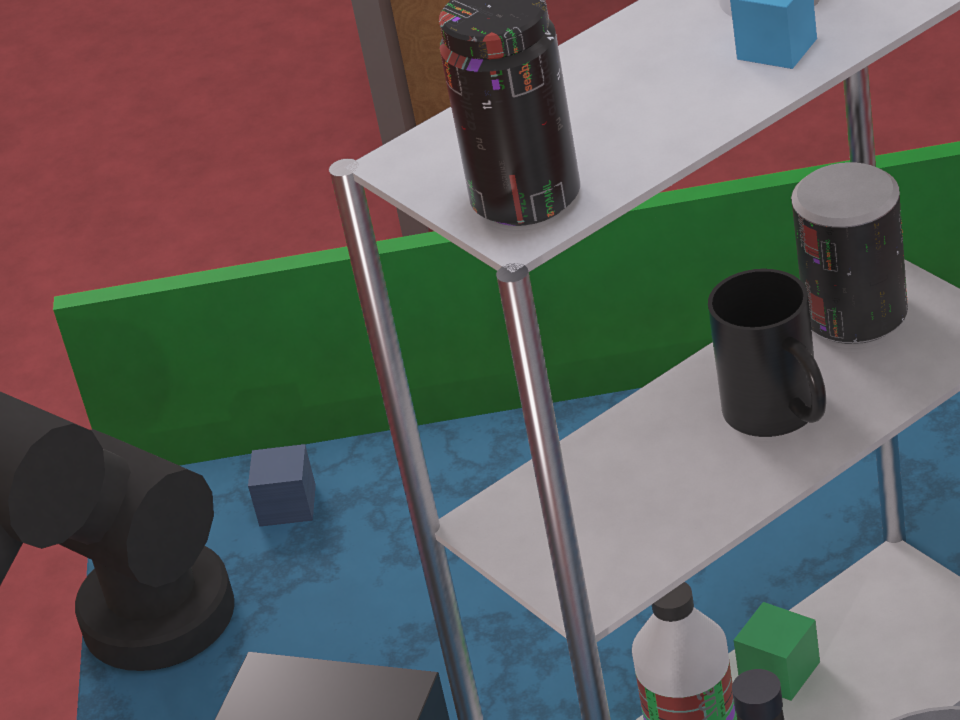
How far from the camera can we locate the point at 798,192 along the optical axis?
6.047 feet

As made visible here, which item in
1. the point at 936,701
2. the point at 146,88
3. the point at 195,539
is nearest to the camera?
the point at 936,701

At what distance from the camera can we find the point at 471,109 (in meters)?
1.49

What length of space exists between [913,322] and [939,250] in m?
0.54

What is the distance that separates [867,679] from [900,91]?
236.2 centimetres

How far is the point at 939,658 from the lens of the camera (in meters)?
2.04

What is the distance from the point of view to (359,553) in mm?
2246

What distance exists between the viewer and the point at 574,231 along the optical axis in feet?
5.01

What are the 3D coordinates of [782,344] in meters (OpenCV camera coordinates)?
(0.201, -0.010, 1.768)

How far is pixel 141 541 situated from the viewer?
2092 mm

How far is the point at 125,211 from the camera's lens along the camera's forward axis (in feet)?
14.27

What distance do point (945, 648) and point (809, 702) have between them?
11.6 cm

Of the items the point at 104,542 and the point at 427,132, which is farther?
the point at 104,542

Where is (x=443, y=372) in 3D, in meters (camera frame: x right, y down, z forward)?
(-0.034, 0.012, 2.459)

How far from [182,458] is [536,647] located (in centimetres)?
51.4

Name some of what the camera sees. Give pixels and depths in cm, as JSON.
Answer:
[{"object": "cube", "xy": [779, 646], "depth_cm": 201.1}, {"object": "jar", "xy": [509, 109], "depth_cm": 148.3}]

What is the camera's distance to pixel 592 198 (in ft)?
5.09

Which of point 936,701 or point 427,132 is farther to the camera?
point 936,701
